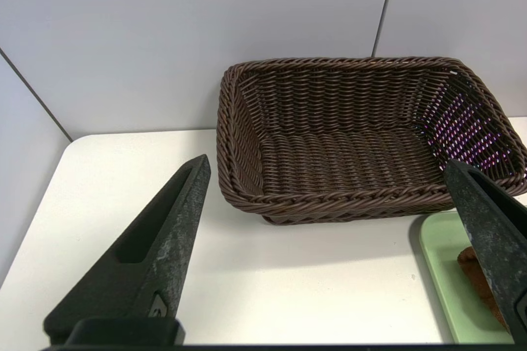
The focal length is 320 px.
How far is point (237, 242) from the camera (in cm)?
34.3
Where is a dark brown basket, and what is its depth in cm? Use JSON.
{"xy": [344, 129], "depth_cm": 43.2}
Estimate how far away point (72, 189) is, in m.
0.374
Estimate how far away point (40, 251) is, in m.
0.326
